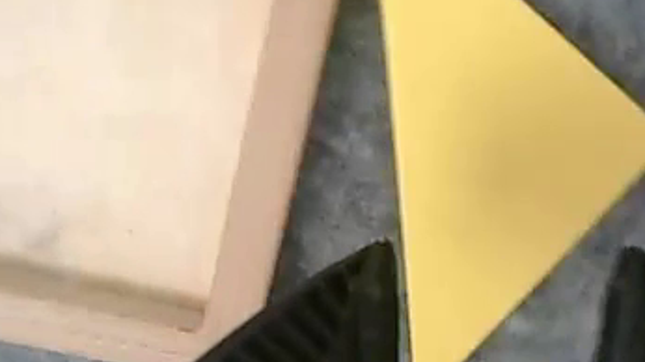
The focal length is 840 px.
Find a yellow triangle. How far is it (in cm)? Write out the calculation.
Position in the image: (522, 144)
Opposite edges: (394, 135), (643, 112)
Size in the image = sqrt((643 - 394)^2 + (135 - 112)^2) = 250 px
Physical size ≈ 4.4 cm
Depth = focal length * physical size / size in the image = 840 * 4.4 / 250 = 14.8 cm
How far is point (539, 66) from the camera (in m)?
0.146
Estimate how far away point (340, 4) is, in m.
0.149
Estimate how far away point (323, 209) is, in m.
0.158
